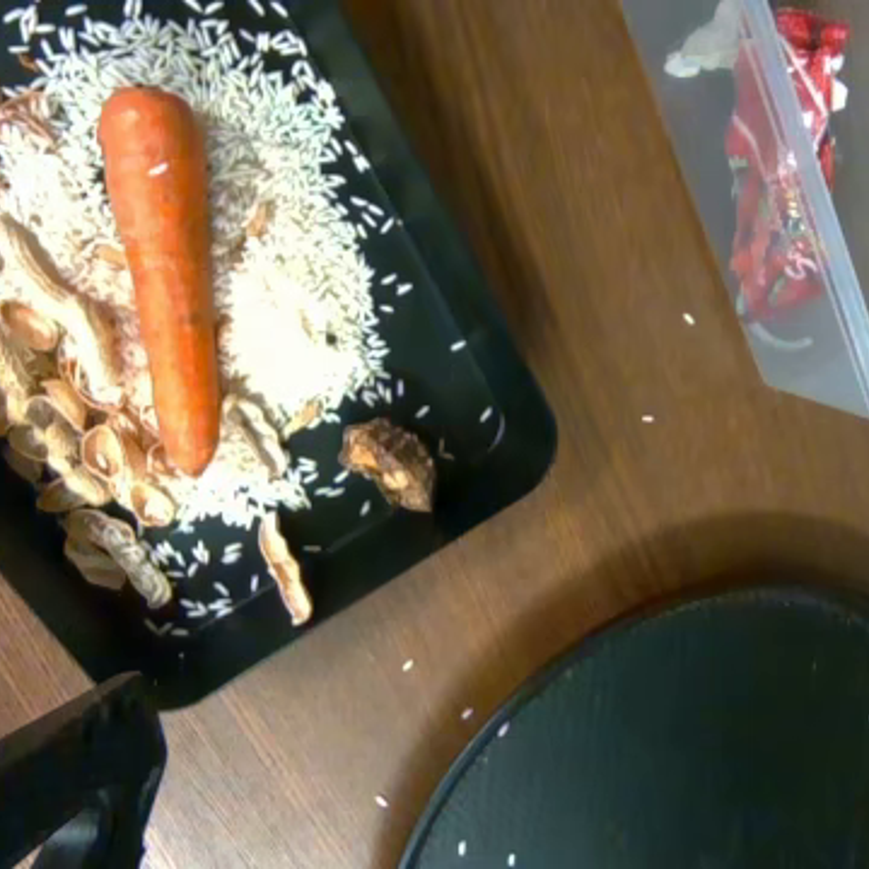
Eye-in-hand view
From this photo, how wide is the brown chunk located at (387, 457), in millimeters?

24

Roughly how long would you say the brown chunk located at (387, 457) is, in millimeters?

41

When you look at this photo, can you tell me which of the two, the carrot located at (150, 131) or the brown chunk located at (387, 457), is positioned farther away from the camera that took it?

brown chunk

